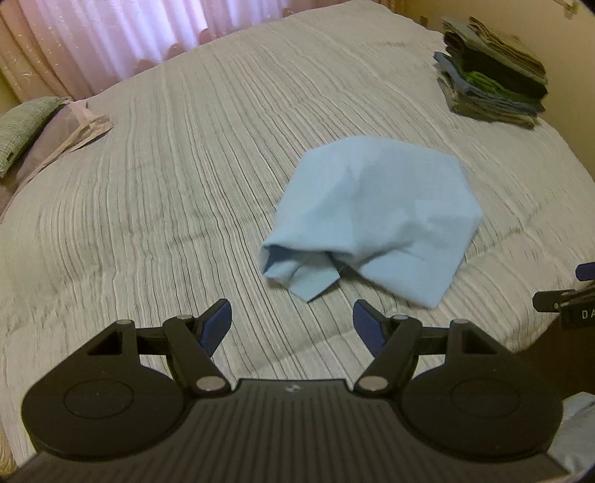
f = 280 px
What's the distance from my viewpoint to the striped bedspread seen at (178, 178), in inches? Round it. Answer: The striped bedspread seen at (178, 178) sits about 23 inches away.
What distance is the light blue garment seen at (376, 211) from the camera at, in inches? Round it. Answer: Roughly 15 inches.
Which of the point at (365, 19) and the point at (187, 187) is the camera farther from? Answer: The point at (365, 19) is deeper.
